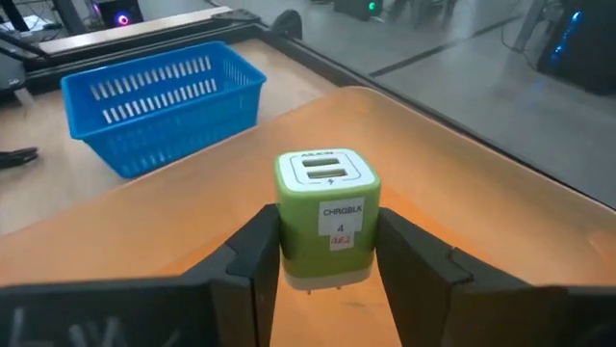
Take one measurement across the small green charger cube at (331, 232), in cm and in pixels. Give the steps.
Physical size ≈ 4.6 cm
Edges: (325, 150), (336, 286)
Size in pixels = √((336 - 325)² + (286 - 150)²) = 136 px
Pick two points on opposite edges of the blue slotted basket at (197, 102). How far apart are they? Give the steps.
Physical size ≈ 14.4 cm
Edges: (70, 133), (260, 88)
Size in pixels = √((260 - 70)² + (133 - 88)²) = 195 px
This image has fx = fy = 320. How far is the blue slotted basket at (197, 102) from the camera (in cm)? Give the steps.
Distance from the camera = focal length · physical size / size in pixels = 320 · 14.4 / 195 = 23.6 cm
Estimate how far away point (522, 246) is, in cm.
18.1
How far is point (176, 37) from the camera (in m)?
0.47
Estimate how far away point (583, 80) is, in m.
2.13
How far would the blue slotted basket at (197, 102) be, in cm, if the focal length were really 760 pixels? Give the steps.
Distance from the camera = focal length · physical size / size in pixels = 760 · 14.4 / 195 = 56.1 cm
